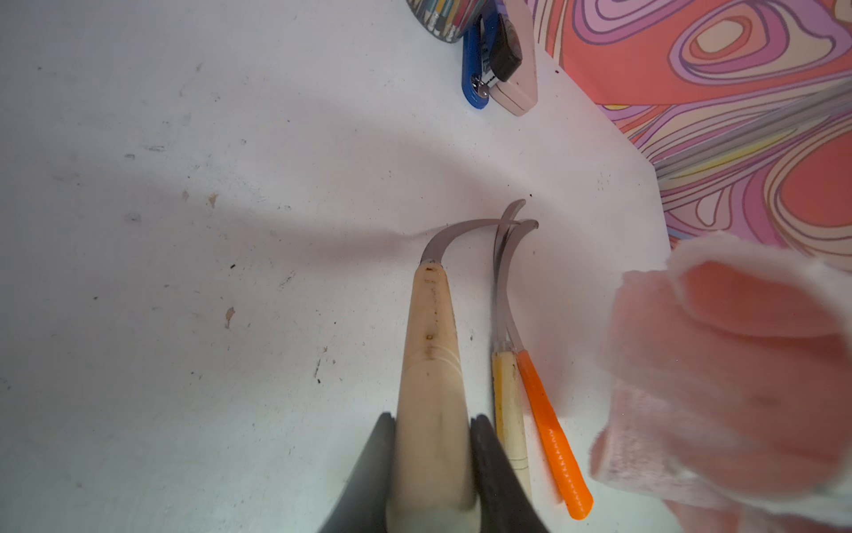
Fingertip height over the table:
11.1 cm
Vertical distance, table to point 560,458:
1.6 cm
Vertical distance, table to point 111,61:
0.0 cm
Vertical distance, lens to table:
19.7 cm
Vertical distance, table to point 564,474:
1.6 cm
